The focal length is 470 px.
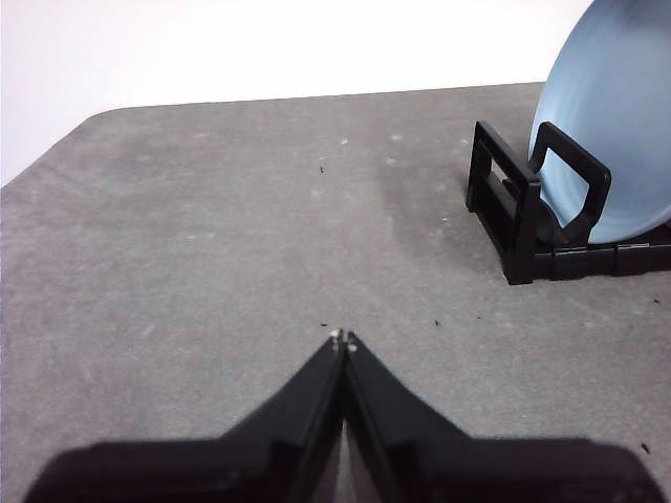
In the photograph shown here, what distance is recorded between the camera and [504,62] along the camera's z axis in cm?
75.4

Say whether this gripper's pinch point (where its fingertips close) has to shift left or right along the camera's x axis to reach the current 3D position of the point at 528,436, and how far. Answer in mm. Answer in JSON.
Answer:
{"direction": "right", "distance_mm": 92}

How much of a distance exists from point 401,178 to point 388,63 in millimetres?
331

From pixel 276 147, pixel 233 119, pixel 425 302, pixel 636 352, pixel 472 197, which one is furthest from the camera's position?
pixel 233 119

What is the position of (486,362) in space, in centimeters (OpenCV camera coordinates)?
(8.5, 6.5, 28.3)

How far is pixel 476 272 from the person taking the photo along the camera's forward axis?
0.35m

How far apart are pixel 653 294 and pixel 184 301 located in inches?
12.84

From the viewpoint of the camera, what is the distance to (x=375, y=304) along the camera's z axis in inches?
13.07

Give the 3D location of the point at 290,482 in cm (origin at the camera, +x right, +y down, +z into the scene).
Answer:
(-0.7, 3.2, 6.6)

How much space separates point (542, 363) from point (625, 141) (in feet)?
0.63

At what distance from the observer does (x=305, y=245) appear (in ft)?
1.31

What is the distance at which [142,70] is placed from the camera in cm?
72.8

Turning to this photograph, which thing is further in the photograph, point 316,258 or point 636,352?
point 316,258

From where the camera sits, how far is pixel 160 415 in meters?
0.26

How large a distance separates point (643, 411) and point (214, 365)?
23.9 cm

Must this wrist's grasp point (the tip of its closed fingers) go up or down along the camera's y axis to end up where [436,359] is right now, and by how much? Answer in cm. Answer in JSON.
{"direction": "down", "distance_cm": 3.5}

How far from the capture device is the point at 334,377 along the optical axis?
10.2 centimetres

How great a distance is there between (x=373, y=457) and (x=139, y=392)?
236mm

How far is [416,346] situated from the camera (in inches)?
11.66

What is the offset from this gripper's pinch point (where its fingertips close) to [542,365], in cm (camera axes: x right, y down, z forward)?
(11.5, 3.6, 15.5)

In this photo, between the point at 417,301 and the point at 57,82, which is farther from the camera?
the point at 57,82

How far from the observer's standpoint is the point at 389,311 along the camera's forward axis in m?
0.33

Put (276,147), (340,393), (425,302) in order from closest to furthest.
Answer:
(340,393), (425,302), (276,147)

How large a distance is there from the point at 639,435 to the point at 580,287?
12.0cm

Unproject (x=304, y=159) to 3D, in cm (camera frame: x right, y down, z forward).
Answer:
(-4.5, -10.7, 55.0)

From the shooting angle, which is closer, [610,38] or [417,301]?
[417,301]

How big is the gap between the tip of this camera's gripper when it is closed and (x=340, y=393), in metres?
0.01
